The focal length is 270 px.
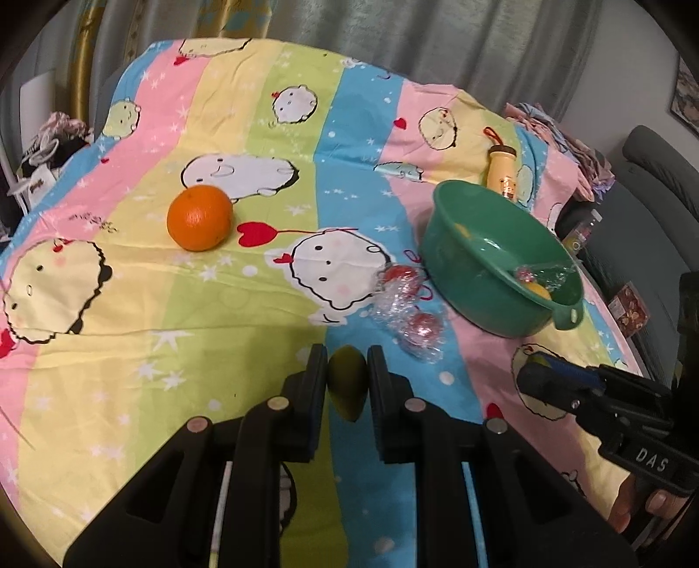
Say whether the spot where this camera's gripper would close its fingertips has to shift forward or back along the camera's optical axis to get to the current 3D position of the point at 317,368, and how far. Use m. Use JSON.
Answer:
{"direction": "back", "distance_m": 0.030}

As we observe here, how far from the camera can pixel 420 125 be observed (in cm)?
43.0

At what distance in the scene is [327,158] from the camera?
445mm

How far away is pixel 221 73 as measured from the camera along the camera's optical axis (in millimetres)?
312

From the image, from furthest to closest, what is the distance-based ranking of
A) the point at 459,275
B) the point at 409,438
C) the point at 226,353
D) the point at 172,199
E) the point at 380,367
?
the point at 172,199
the point at 459,275
the point at 226,353
the point at 380,367
the point at 409,438

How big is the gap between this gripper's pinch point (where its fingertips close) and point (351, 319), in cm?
8.0

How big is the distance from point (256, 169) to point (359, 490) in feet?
1.257

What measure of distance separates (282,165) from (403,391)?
14.65 inches

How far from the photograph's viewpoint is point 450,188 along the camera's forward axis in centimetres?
29.0

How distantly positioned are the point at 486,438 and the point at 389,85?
0.556 m

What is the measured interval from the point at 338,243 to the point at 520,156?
57.2 centimetres

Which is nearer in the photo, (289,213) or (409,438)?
(409,438)

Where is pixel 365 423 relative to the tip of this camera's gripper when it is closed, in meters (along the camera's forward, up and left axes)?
(0.023, -0.052, -0.010)

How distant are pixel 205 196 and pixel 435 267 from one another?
0.223 meters

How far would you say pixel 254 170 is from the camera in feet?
1.100

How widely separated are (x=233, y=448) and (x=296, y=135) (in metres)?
0.471

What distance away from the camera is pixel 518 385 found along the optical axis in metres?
0.118

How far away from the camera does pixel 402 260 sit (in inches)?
10.89

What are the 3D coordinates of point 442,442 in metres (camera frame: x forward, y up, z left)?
(0.061, -0.043, -0.025)

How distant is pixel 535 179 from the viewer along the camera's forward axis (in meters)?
0.557

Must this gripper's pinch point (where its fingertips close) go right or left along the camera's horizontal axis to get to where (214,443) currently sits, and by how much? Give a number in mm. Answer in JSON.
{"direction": "left", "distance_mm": 41}

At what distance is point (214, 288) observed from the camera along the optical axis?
0.634 feet

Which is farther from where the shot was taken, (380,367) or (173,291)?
(173,291)

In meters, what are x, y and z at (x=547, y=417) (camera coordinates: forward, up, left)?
(0.177, -0.123, -0.183)

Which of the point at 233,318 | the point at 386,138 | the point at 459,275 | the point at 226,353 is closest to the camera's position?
the point at 226,353

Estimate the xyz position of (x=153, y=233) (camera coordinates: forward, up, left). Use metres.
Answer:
(0.209, 0.052, 0.196)

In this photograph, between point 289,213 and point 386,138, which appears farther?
point 386,138
